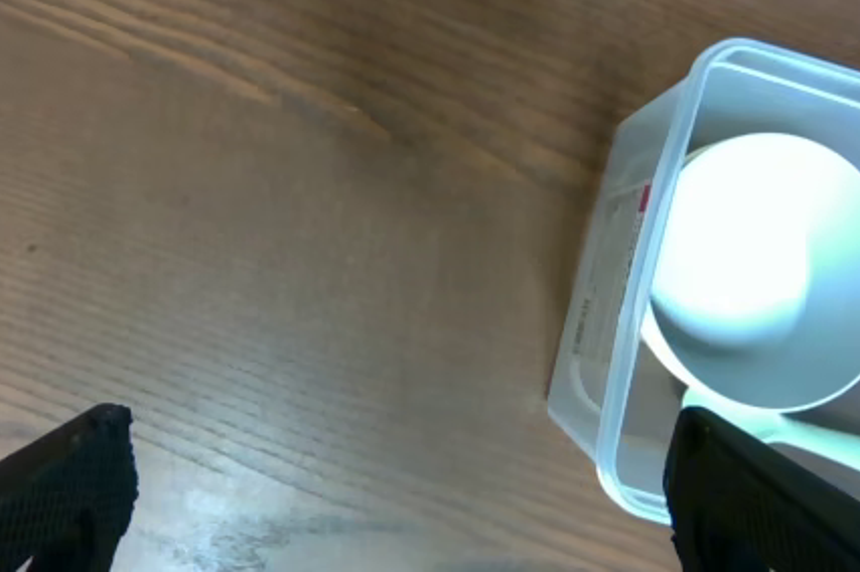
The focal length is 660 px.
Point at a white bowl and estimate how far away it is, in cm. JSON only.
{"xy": [770, 323], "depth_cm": 31.9}
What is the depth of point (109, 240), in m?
0.318
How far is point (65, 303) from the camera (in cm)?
31.3
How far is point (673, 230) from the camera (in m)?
0.321
